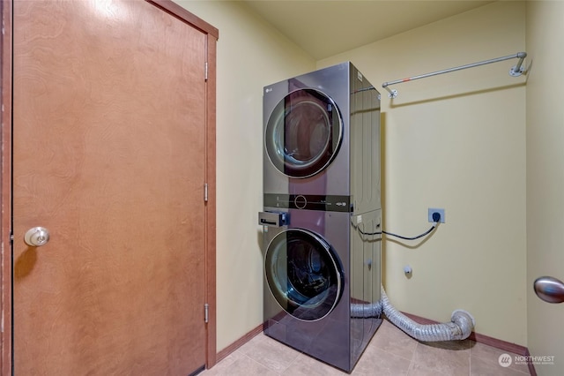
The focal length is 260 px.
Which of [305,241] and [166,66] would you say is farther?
[305,241]

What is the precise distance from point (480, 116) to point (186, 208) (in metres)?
2.05

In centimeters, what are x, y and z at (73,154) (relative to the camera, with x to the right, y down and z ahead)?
(-84, -13, 102)

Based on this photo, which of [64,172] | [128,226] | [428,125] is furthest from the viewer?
[428,125]

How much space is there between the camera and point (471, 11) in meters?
1.82

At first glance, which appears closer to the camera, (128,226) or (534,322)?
(128,226)

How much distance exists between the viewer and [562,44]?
0.98 metres

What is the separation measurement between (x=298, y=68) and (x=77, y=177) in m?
1.92

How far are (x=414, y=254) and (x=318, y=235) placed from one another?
101 centimetres

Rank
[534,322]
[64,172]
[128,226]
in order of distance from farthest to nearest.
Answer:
[534,322], [128,226], [64,172]

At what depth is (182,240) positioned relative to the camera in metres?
1.41

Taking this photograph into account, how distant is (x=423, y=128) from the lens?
6.53 ft

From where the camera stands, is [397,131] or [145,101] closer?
[145,101]

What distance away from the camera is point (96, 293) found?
3.60ft

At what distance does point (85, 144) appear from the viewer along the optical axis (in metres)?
1.06

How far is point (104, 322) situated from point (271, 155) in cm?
126

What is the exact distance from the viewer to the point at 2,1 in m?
0.86

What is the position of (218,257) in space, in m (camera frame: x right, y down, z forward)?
(-0.40, 0.44, 1.61)

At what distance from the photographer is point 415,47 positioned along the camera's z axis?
2043 mm

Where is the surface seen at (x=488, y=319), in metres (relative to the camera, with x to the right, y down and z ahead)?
(1.43, 0.91, 1.77)

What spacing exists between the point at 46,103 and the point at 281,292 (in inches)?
61.9

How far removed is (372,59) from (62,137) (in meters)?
2.27

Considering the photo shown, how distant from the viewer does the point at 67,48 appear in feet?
3.28
